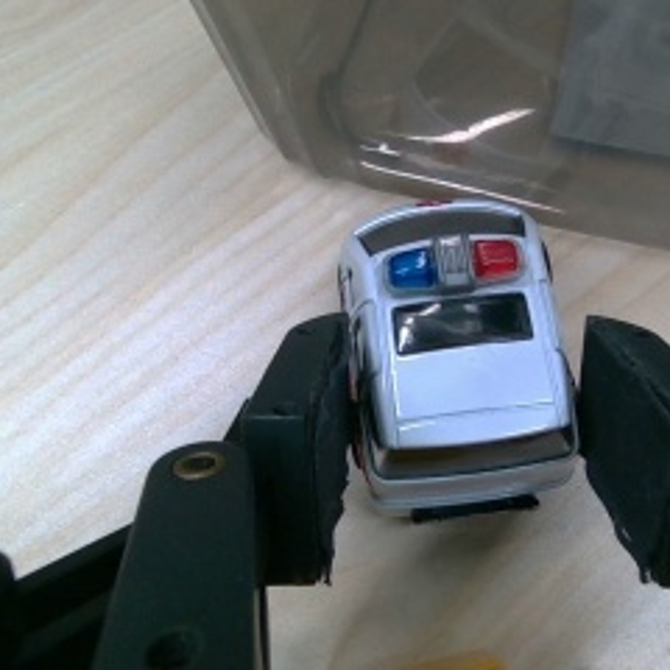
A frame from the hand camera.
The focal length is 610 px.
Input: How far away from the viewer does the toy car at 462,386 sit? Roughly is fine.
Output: 9 cm.
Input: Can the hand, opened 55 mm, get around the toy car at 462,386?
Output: Yes.
